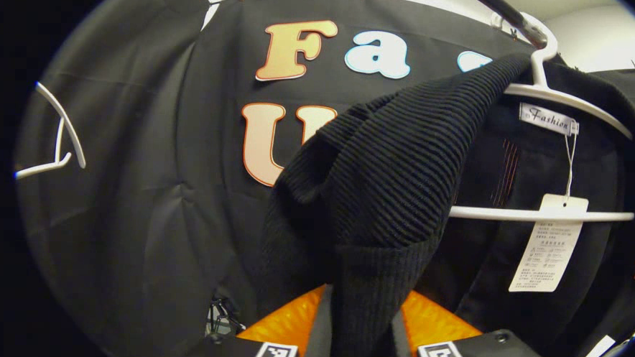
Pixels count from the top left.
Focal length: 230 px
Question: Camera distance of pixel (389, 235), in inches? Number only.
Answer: 3.2

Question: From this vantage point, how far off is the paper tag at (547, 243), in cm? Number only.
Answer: 9.0

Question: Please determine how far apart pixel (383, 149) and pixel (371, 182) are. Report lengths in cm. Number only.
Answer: 1.7

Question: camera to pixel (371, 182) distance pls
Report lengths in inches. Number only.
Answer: 3.6

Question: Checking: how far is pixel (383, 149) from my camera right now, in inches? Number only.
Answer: 3.7

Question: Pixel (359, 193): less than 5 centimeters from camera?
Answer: No.

